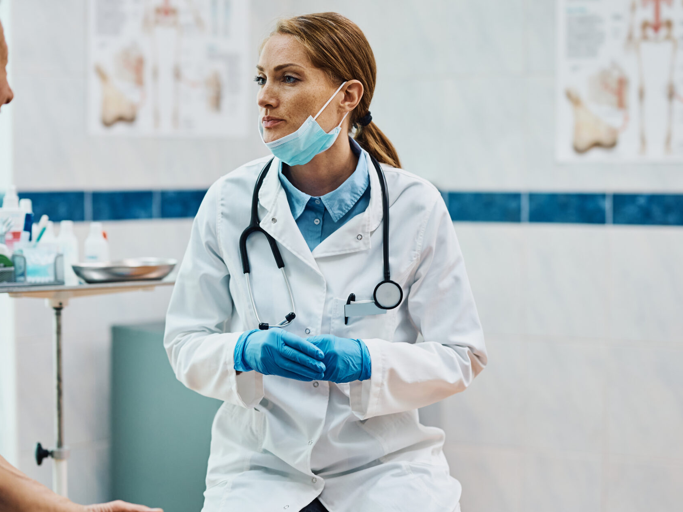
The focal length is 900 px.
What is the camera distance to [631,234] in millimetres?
2917

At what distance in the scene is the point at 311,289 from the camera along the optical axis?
168cm

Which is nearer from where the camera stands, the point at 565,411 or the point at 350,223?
the point at 350,223

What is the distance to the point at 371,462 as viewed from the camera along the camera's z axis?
165cm

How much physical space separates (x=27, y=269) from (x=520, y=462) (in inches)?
70.0

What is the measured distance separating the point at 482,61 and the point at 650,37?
0.53m

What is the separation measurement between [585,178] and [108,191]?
1.56 meters

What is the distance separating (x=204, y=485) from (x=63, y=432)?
521 millimetres

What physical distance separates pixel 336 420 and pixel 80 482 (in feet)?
5.37

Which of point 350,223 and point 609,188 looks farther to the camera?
point 609,188

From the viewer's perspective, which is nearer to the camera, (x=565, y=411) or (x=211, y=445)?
(x=211, y=445)

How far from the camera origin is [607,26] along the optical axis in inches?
114

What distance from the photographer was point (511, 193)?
3038mm

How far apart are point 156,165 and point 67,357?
70 centimetres

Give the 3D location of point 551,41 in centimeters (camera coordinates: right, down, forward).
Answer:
(68, -70, 296)

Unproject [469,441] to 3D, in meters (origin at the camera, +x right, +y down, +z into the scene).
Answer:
(0.44, 0.64, 3.13)

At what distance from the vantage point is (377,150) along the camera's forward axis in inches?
74.5

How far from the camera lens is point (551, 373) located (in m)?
3.02

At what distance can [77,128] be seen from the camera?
286 centimetres

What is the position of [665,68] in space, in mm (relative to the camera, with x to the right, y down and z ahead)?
(1010, -584, 2841)

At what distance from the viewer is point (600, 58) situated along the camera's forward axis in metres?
2.91
